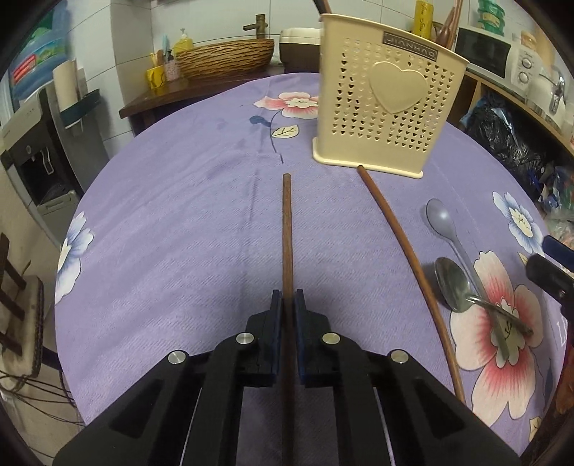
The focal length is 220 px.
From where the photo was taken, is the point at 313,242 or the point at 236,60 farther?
the point at 236,60

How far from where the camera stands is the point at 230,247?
15.1 centimetres

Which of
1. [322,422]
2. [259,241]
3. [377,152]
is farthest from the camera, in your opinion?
[377,152]

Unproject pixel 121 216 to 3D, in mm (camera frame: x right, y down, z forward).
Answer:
(-159, -23, 167)

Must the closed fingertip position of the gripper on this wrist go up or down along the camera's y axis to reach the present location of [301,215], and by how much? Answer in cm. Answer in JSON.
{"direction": "up", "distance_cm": 5.4}

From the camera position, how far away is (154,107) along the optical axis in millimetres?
550

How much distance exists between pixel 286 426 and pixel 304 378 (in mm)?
54

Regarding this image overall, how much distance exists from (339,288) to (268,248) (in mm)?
55

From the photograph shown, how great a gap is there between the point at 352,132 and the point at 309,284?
15.2cm

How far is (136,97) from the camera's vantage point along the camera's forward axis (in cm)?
60.0

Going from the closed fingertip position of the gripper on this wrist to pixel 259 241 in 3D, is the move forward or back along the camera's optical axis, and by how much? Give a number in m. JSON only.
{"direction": "forward", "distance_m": 0.024}

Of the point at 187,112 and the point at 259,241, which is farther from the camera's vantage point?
the point at 187,112

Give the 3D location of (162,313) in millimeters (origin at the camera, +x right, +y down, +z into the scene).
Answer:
(-79, 46, 118)

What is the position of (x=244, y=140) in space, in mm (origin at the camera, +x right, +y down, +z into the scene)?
(-52, -121, 243)

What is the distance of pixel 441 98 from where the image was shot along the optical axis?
5.31 inches

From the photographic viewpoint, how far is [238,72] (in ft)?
1.905

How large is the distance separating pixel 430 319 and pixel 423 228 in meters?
0.084

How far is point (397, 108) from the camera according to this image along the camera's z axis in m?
0.157

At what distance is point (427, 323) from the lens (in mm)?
118

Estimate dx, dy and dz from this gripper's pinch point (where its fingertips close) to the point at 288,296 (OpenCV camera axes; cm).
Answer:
(0.1, -0.1, 0.0)

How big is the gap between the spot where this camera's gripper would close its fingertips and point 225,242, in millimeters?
60

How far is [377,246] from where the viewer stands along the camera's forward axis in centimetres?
15.5

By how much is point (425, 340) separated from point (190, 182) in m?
0.235

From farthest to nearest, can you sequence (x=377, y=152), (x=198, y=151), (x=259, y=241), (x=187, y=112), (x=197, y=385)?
(x=187, y=112)
(x=198, y=151)
(x=377, y=152)
(x=259, y=241)
(x=197, y=385)

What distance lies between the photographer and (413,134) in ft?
0.589

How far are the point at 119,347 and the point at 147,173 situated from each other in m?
0.191

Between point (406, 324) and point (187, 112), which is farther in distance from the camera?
point (187, 112)
